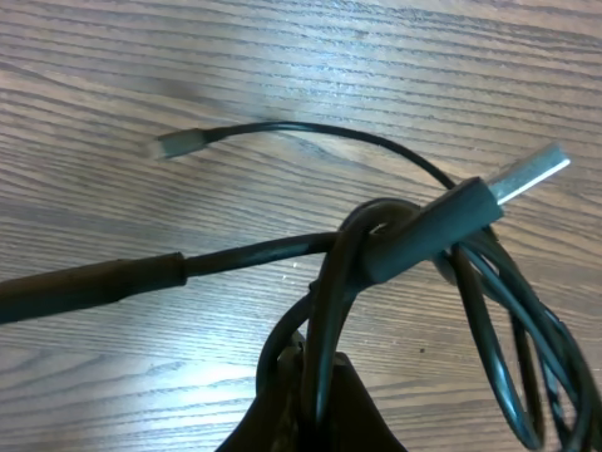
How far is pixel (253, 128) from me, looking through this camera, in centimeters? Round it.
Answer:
23 cm.
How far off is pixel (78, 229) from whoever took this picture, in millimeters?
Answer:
235 mm.
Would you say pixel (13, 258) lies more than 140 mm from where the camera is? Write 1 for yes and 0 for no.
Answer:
1
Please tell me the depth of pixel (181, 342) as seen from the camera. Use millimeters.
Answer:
267 mm.
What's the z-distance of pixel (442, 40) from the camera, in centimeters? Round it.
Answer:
23 cm.
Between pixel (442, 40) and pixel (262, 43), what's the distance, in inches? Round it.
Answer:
4 in.
